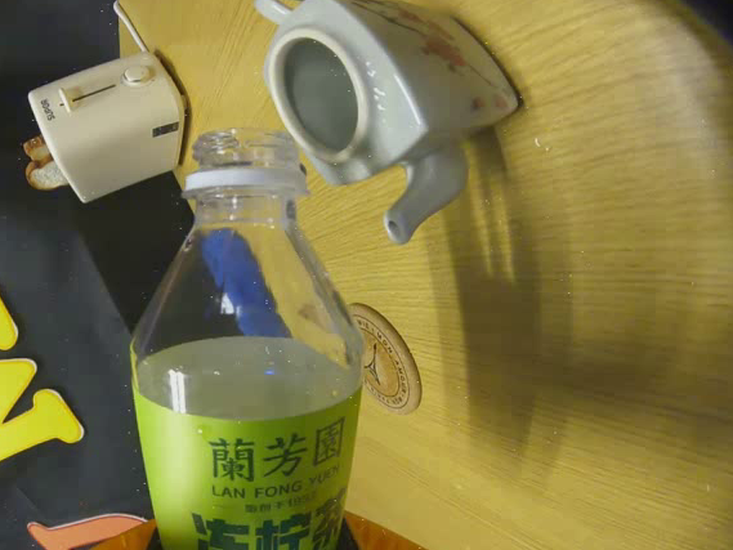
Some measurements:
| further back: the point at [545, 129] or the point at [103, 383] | The point at [103, 383] |
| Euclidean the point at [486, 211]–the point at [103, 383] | 21.5 inches |
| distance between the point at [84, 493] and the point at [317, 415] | 26.1 inches |
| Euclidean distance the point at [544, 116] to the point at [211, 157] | 5.1 inches |
